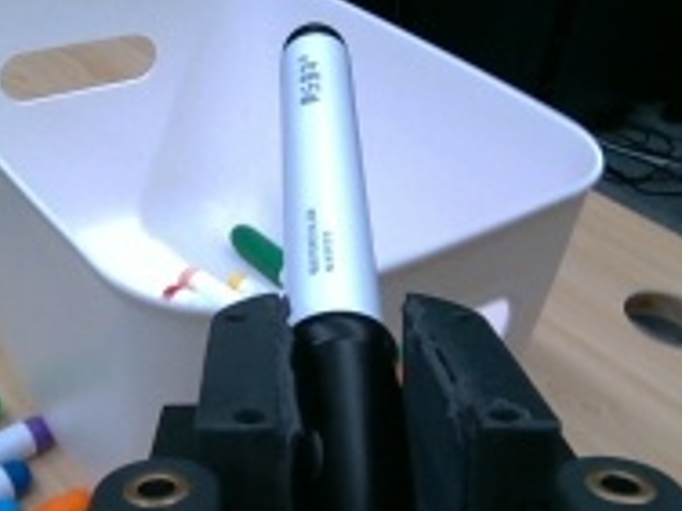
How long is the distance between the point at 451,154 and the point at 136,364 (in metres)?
0.18

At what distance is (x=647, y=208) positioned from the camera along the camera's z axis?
1.86 metres

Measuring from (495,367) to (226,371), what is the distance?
0.03 meters

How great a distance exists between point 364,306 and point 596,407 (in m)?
0.30

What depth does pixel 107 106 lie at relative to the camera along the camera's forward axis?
414 millimetres

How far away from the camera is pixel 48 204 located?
0.42 metres

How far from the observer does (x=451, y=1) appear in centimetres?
171.6

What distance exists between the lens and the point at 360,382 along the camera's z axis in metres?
0.10

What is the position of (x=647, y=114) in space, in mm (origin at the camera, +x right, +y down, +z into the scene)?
(829, -382, 2246)

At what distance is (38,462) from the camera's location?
0.32 metres

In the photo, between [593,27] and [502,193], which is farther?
[593,27]

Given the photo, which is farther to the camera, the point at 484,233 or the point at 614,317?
the point at 614,317

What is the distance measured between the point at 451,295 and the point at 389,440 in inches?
5.74

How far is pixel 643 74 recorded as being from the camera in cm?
212.5

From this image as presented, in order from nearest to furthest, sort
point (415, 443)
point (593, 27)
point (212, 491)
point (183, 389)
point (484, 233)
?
point (212, 491) → point (415, 443) → point (183, 389) → point (484, 233) → point (593, 27)

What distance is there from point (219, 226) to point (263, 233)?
0.092ft

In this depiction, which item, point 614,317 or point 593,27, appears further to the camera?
point 593,27

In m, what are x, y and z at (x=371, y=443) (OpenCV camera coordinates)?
(0.003, 0.022, 0.089)

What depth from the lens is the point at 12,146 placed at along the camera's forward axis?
0.39 metres

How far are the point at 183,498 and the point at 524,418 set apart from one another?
32 millimetres

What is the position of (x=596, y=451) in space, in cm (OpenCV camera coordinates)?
(11.4, 8.9, 36.0)

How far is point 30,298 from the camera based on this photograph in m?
0.26

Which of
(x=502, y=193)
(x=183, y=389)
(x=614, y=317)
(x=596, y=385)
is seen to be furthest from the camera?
(x=614, y=317)
